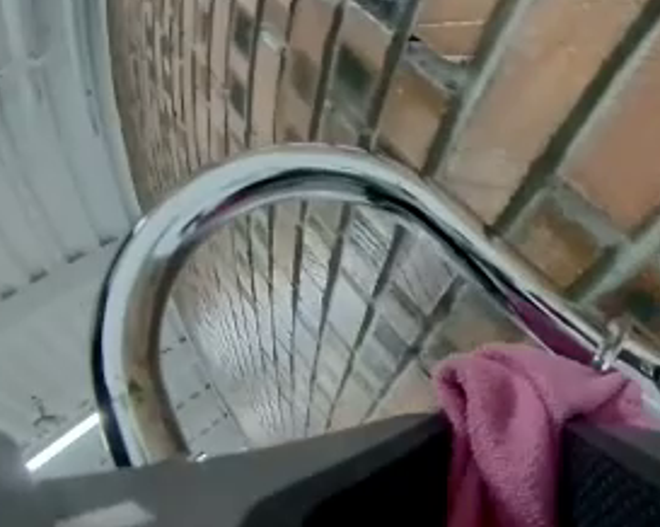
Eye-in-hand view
Which sits further from the lens, the spot at [337, 122] or the spot at [504, 61]? -> The spot at [337, 122]
Work out how far the spot at [542, 276] is from the camera's viewpoint. -> ~18.8 centimetres
Which of the two, the spot at [433, 155] or the spot at [557, 233], is further from the camera? -> The spot at [433, 155]
Distance between the spot at [337, 122] and the spot at [542, 276] please -> ~19.7 centimetres
